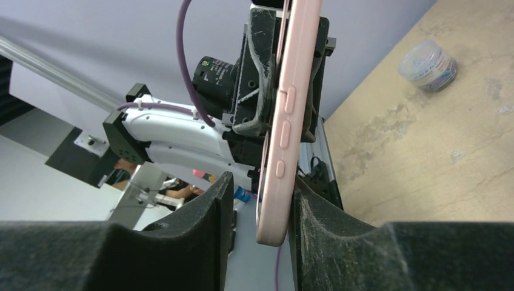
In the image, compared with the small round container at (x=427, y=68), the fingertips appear lower.
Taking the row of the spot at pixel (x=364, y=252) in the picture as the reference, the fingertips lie above it.
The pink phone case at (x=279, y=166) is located 1.8 inches from the end effector's fingertips.
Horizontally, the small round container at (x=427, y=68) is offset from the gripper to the right.
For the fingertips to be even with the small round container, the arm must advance 9.1 inches.
